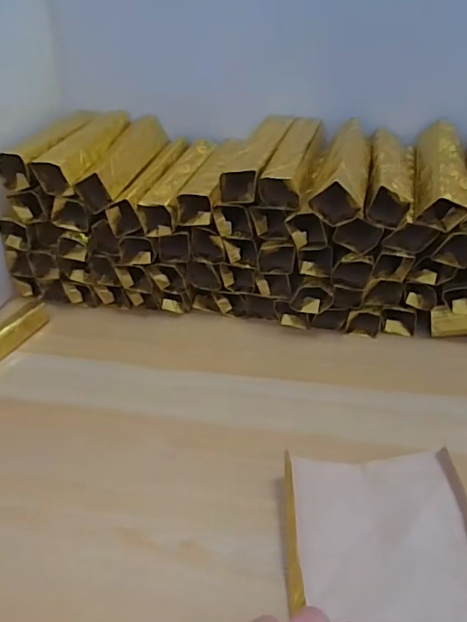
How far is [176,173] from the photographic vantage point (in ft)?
1.467

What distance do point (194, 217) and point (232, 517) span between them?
9.20 inches

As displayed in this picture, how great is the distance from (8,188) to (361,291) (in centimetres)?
31.3

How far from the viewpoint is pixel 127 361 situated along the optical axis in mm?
444

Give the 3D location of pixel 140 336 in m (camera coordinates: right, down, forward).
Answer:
(-0.084, 0.023, 0.467)

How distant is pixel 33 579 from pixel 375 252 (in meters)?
0.321

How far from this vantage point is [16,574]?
29.9 cm

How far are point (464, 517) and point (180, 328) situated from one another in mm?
274

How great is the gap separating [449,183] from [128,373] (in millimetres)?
292

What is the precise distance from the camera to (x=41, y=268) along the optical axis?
1.614 ft

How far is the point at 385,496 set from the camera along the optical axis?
1.037 feet

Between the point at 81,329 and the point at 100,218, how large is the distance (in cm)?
10.6

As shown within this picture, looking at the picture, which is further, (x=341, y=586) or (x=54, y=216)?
(x=54, y=216)

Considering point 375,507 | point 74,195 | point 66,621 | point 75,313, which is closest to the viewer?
point 66,621

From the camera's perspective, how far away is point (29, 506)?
0.335 meters

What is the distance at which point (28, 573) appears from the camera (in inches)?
11.81

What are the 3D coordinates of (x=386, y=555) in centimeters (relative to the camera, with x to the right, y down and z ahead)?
(8.8, 14.0, 29.1)

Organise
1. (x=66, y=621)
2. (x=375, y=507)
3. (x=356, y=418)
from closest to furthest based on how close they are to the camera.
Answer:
(x=66, y=621) → (x=375, y=507) → (x=356, y=418)

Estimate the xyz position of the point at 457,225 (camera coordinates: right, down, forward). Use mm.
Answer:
(165, -63, 377)

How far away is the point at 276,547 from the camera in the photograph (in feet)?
0.989

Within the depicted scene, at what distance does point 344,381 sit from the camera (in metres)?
0.423

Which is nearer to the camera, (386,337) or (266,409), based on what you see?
(266,409)

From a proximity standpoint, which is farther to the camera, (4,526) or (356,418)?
(356,418)
